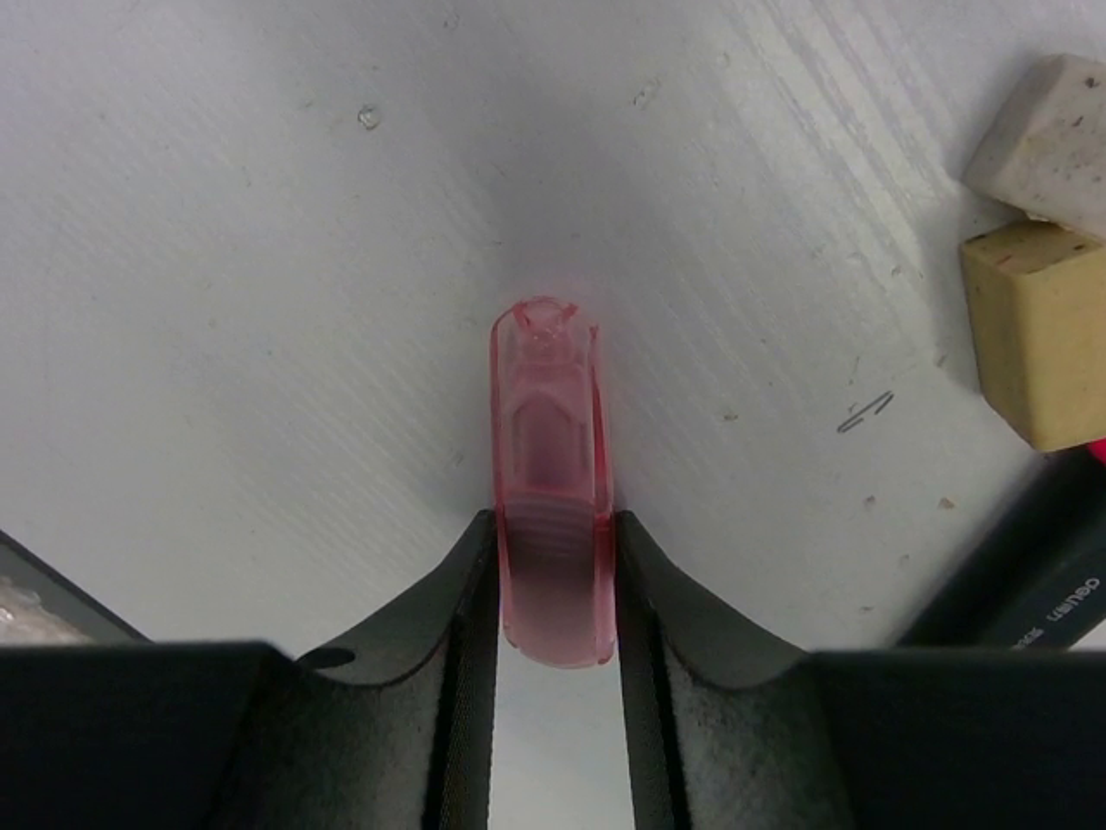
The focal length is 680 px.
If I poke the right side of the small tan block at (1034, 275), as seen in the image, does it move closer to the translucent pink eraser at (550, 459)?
yes
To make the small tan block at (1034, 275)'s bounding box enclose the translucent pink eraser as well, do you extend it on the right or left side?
left
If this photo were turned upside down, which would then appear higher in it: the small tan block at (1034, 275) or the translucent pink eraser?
the translucent pink eraser
